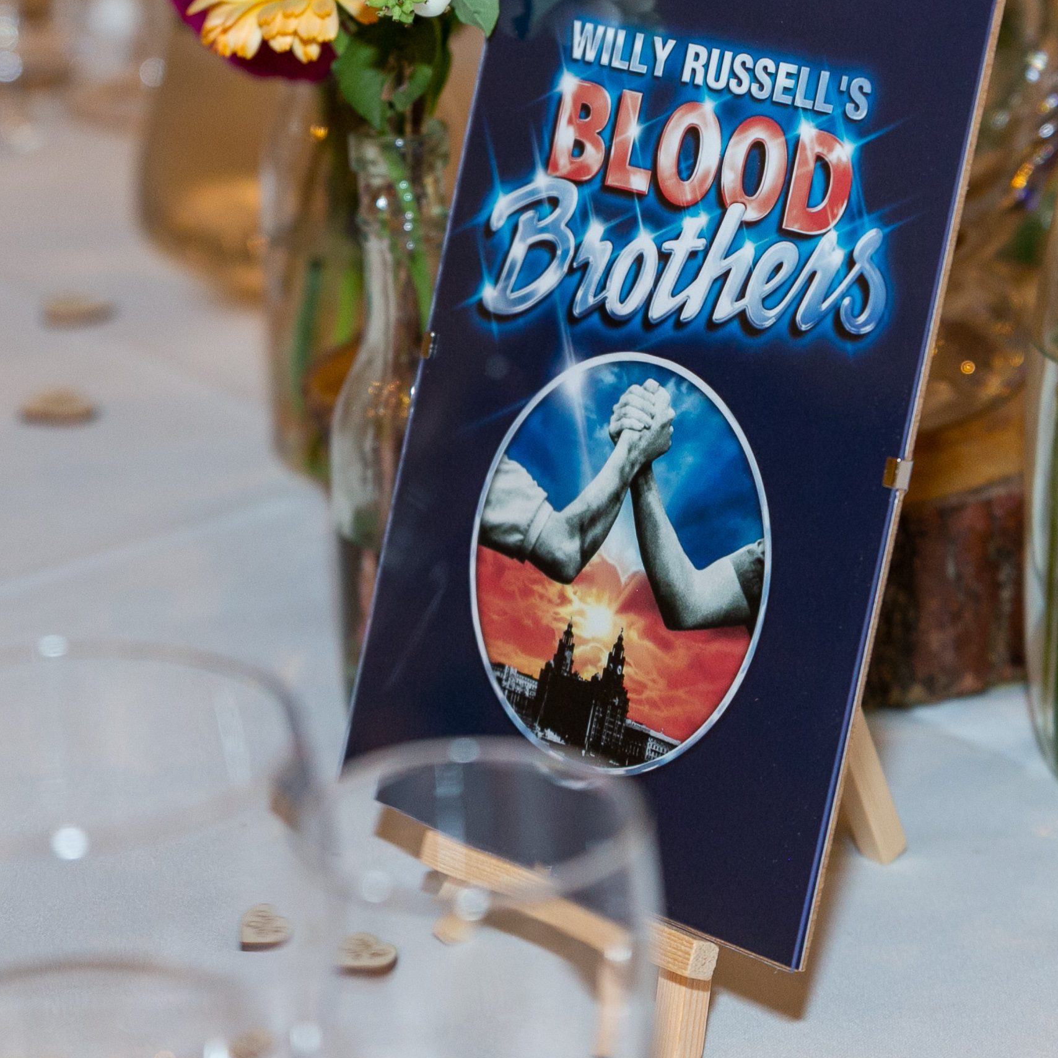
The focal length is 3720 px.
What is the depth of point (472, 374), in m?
0.811
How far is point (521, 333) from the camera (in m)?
0.805
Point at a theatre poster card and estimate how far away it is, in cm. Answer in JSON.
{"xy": [676, 379], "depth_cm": 78.3}
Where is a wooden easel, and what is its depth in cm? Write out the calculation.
Location: (671, 940)
Opposite edges: (445, 940), (901, 842)
Size in pixels = √((901 - 445)² + (940 - 842)²) = 466 px
True size ≈ 9.5 cm
Distance from the camera = focal length · true size / size in pixels = 3720 · 9.5 / 466 = 75.8 cm
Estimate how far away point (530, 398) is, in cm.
80.0
